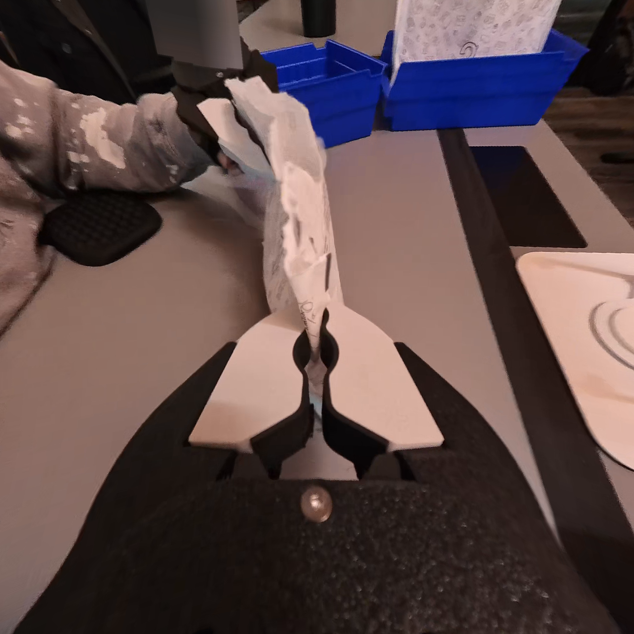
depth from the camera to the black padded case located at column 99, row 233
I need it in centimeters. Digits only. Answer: 35.7
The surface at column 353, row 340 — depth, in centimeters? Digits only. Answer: 9.7
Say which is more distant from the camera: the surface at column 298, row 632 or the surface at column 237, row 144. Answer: surface at column 237, row 144
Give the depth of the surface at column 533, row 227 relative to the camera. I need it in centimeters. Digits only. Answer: 34.3
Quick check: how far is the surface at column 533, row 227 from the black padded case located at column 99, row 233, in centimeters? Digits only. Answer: 57.0
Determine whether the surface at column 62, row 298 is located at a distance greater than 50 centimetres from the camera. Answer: No.
